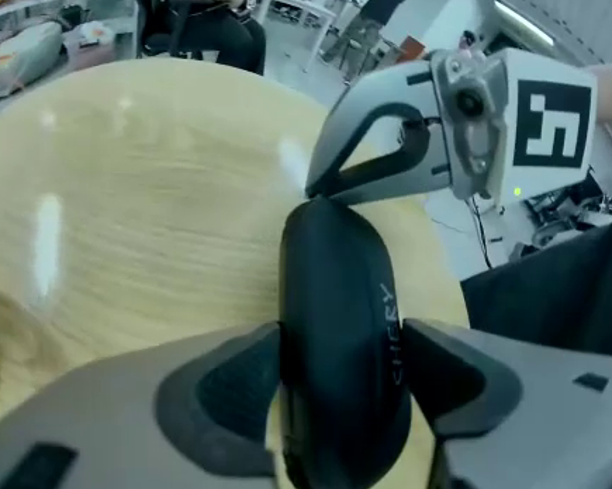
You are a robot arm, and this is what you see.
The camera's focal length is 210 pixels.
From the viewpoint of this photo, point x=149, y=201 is 5.5 inches away.
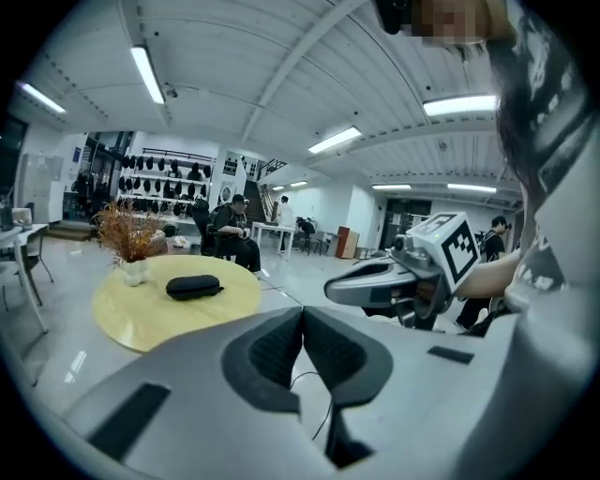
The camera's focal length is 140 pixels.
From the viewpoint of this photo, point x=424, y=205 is 159.7 inches away.
